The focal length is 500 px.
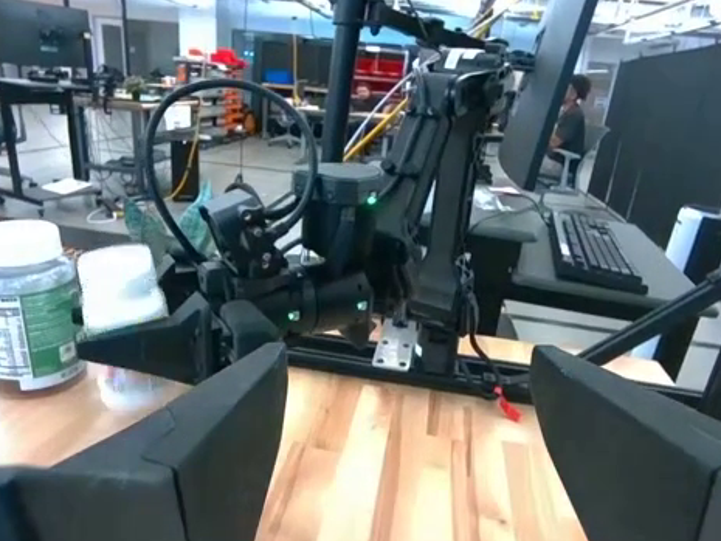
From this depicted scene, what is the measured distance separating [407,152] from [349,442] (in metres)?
0.316

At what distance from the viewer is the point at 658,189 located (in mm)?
3524

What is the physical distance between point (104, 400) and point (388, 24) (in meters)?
0.798

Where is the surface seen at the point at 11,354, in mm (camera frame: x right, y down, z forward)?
(-232, 56, 333)

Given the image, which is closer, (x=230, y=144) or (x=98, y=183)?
(x=98, y=183)

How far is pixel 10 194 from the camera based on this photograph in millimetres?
3661

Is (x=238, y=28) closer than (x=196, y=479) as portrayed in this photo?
No

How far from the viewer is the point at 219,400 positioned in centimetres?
7.7

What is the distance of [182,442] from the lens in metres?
0.064

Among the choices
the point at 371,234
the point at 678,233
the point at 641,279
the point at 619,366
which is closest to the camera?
the point at 371,234

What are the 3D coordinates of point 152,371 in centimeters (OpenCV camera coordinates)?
(-12.8, 6.2, 30.9)

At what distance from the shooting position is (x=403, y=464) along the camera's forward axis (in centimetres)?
52.7

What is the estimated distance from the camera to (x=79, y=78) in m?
3.657

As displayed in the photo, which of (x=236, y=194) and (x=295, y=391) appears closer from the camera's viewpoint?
(x=236, y=194)

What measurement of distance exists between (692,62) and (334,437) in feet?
13.311

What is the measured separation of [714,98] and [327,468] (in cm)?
381.1

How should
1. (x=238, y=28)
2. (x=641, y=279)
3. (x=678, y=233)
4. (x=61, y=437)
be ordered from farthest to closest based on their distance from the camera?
(x=238, y=28), (x=678, y=233), (x=641, y=279), (x=61, y=437)

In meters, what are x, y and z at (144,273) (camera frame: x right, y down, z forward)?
(-0.142, 0.002, 0.332)

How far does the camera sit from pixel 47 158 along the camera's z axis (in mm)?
4012

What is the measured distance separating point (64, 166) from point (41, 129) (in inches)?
12.81

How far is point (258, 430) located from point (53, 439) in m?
0.300

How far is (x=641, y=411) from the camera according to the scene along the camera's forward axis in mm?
72

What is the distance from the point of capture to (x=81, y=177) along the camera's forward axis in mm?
3890
